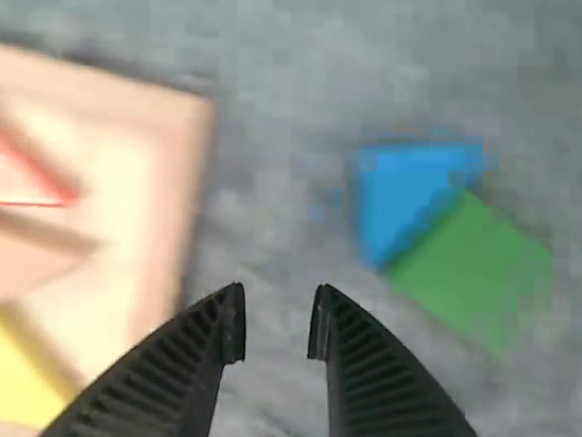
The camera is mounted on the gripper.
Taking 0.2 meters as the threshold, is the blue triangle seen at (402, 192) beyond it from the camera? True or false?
false

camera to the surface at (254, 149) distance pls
0.143 meters

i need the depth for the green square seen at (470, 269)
0.149 meters

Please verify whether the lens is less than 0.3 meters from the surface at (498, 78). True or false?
true

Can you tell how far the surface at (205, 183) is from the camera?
0.145 meters

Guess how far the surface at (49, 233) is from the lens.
0.143 meters

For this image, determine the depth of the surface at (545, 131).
0.146 meters

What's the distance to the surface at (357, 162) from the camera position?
0.146 meters

